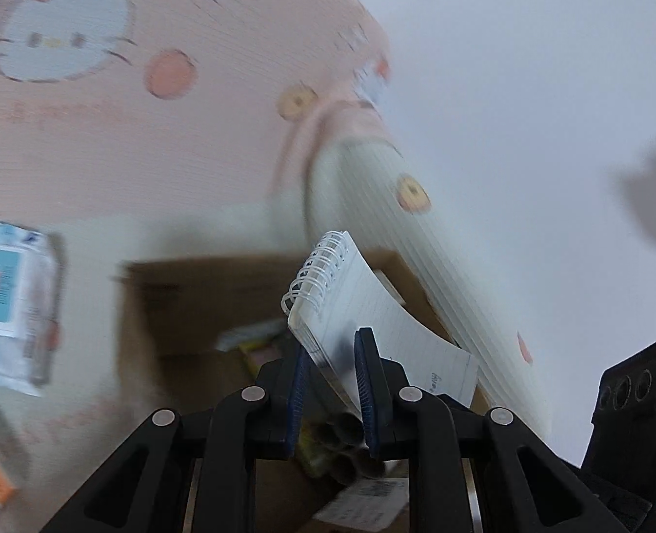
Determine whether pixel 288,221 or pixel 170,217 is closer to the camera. Pixel 170,217
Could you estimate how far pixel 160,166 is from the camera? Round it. 35 centimeters
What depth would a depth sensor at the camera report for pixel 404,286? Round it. 38 centimeters
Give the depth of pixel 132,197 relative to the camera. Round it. 34 centimeters
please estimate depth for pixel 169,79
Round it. 29 centimeters
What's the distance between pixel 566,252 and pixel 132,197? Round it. 66 centimeters
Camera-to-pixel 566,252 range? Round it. 37 centimeters
